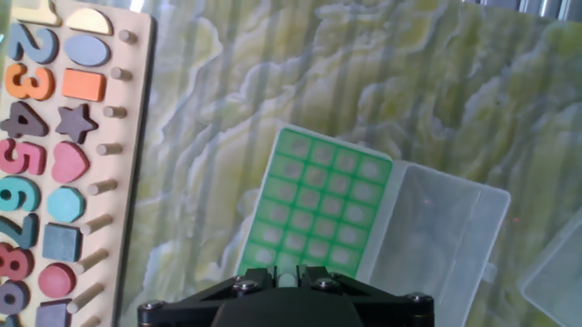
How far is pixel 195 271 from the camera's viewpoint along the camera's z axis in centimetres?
44.4

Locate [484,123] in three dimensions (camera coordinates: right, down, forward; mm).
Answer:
(193, -36, 417)

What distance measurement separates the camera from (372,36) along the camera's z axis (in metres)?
0.415

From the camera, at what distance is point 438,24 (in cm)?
41.1

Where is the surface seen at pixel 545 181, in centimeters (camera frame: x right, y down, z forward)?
(25.5, 2.2, 42.0)

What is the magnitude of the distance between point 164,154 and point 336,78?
197 millimetres

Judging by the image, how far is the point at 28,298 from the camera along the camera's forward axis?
442mm

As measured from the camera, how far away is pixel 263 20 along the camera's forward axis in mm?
418

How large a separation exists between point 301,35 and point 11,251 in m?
0.378

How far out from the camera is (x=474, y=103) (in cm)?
41.6

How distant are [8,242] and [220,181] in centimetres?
23.6

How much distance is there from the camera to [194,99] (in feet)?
1.404

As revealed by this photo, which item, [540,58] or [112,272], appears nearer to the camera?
[540,58]

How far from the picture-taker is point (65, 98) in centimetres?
42.5

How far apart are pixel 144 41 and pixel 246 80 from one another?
0.110m

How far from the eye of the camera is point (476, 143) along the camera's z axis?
0.419 metres

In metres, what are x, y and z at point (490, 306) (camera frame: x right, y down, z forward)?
(0.206, 0.154, 0.433)

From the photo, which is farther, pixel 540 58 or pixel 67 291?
pixel 67 291

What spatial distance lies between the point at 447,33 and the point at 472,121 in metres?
0.092

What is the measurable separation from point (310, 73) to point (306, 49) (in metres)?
0.024
